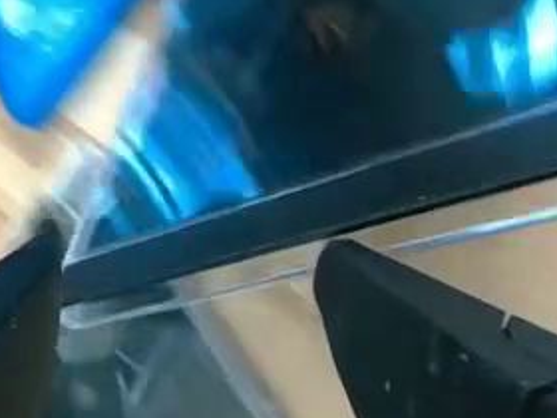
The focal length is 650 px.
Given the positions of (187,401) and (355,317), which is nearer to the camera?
(355,317)

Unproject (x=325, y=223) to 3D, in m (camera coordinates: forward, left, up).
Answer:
(0.130, -0.008, -0.003)

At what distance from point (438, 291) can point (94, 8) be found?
20.5 centimetres

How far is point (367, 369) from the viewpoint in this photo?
0.10 meters

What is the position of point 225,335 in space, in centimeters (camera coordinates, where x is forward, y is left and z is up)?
(20.5, 1.7, -3.9)

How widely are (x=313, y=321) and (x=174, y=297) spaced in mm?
51

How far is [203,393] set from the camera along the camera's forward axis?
0.20 metres

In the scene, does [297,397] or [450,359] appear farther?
[297,397]

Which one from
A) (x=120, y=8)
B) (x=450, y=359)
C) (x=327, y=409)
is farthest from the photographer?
(x=120, y=8)

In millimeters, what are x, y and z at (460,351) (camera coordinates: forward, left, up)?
(74, -18, -15)

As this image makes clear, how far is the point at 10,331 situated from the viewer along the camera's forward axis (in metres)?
0.07

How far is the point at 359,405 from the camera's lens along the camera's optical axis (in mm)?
98

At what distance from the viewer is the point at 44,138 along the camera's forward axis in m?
0.27

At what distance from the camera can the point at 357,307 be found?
0.314 feet

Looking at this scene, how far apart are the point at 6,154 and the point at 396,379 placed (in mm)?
238

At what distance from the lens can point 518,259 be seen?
170 millimetres

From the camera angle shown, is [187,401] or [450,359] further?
[187,401]

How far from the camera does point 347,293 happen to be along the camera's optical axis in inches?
3.87

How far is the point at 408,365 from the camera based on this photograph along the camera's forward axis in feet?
0.28

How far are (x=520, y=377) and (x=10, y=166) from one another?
0.25 m

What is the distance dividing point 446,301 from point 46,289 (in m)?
0.05

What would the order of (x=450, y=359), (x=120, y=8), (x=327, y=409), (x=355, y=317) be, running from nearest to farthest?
(x=450, y=359) → (x=355, y=317) → (x=327, y=409) → (x=120, y=8)
